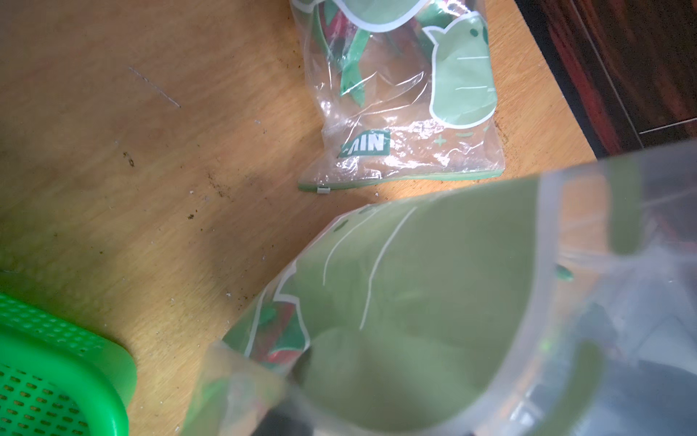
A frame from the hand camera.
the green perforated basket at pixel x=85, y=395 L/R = left
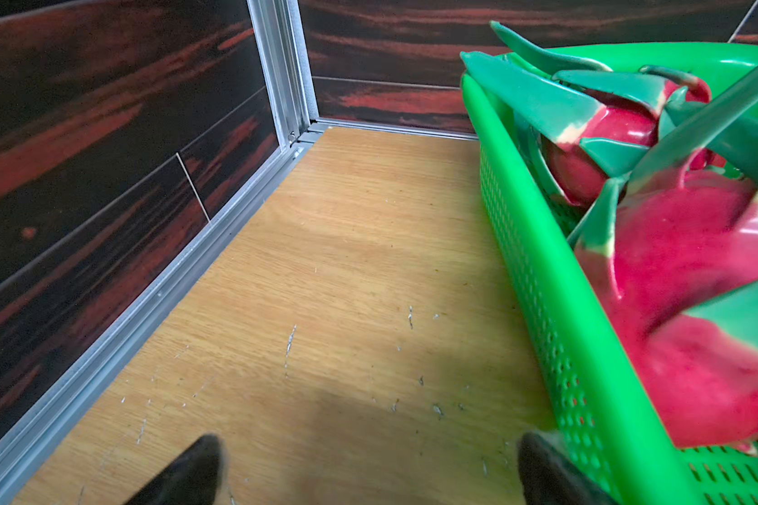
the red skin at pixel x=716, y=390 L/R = right
